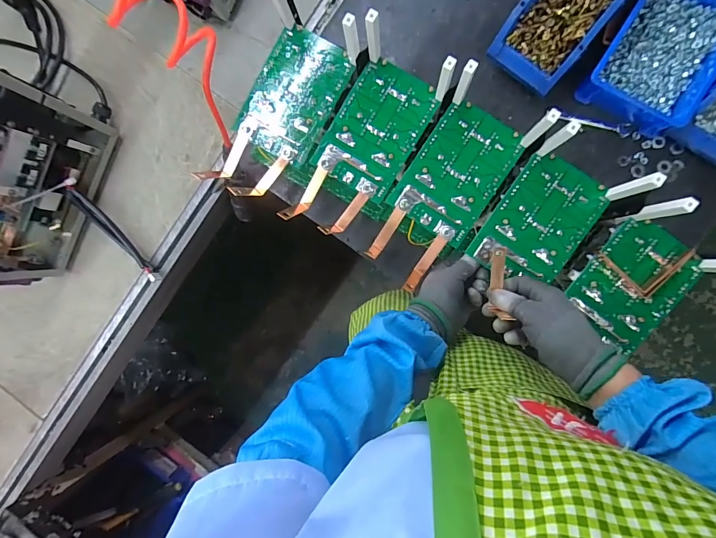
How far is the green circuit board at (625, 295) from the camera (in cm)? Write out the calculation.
Edges: (675, 237), (598, 332)
Actual size ≈ 15.1 cm
Size in the image = √((675 − 598)² + (332 − 237)²) = 122 px
Focal length ≈ 370 px
Depth = focal length × actual size ÷ size in the image = 370 × 15.1 ÷ 122 = 45.8 cm
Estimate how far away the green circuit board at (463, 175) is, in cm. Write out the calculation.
Edges: (493, 116), (419, 226)
Actual size ≈ 17.1 cm
Size in the image = √((493 − 419)² + (226 − 116)²) = 133 px
Depth = focal length × actual size ÷ size in the image = 370 × 17.1 ÷ 133 = 47.6 cm
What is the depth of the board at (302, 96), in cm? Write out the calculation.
Edges: (331, 42), (266, 158)
Actual size ≈ 18.0 cm
Size in the image = √((331 − 266)² + (158 − 42)²) = 133 px
Depth = focal length × actual size ÷ size in the image = 370 × 18.0 ÷ 133 = 50.1 cm
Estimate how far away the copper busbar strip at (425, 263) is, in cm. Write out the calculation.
Edges: (442, 236), (406, 290)
Actual size ≈ 8.8 cm
Size in the image = √((442 − 406)² + (290 − 236)²) = 65 px
Depth = focal length × actual size ÷ size in the image = 370 × 8.8 ÷ 65 = 50.1 cm
